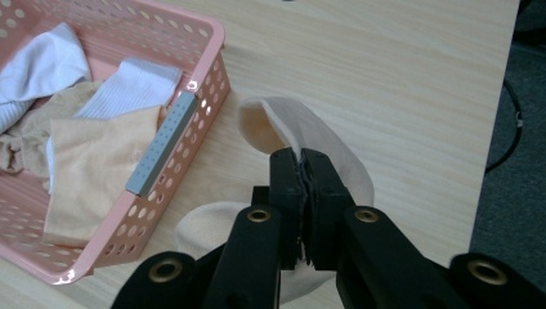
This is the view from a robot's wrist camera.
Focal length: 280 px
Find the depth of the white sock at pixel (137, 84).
around 29.1cm

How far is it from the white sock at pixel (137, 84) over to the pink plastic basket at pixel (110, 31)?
around 6.9cm

